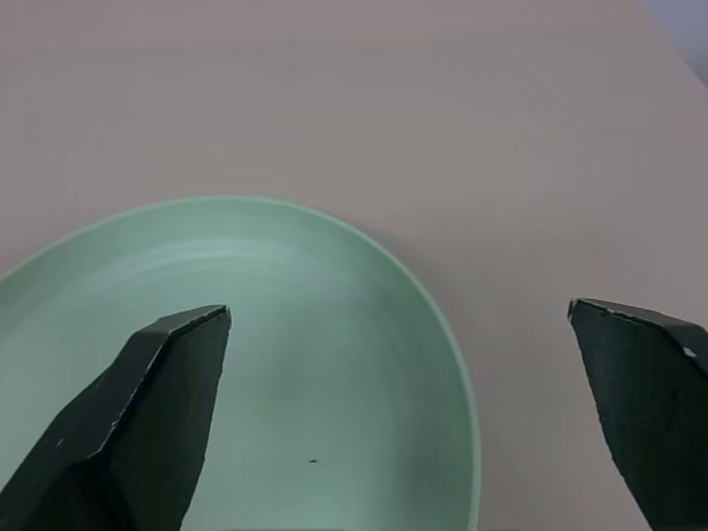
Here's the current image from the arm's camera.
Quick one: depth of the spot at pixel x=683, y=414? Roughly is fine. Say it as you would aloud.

seventy-two millimetres

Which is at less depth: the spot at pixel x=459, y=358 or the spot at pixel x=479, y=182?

the spot at pixel x=459, y=358

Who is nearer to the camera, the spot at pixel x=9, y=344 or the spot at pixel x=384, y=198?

the spot at pixel x=9, y=344

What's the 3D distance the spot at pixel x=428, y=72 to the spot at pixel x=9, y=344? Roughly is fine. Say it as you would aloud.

two hundred fifty-eight millimetres

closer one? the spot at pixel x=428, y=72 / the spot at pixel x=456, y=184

the spot at pixel x=456, y=184

